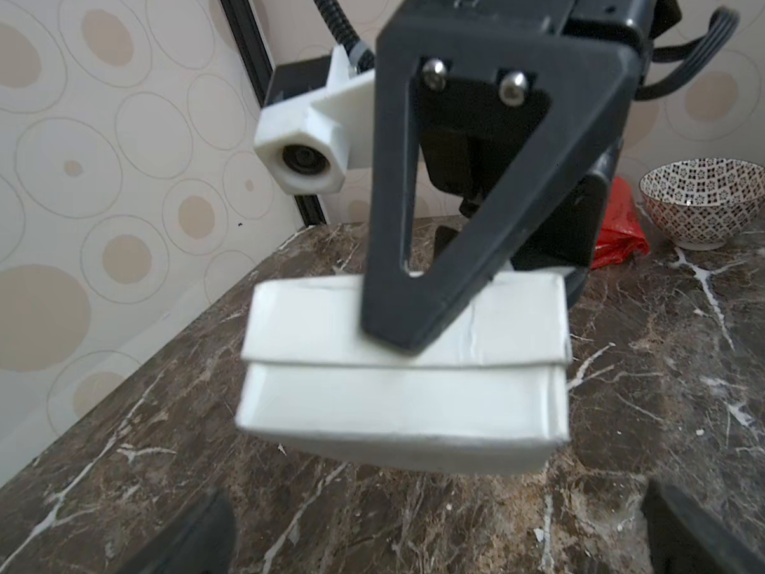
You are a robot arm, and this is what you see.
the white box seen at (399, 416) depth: 93 mm
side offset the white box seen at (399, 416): left 8 mm
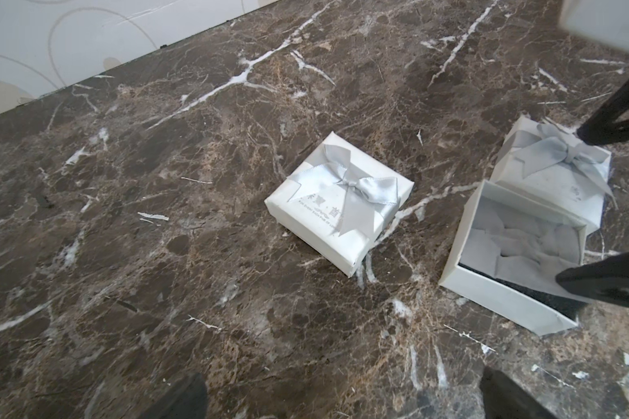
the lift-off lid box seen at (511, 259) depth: 165 mm
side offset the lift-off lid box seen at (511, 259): right 100 mm
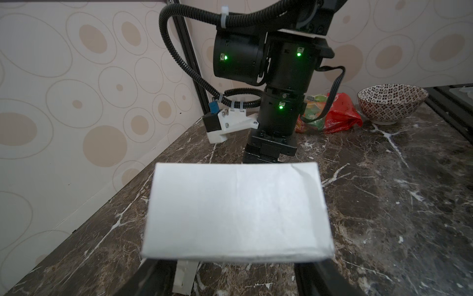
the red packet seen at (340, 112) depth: 389 mm
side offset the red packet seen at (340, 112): right 248 mm
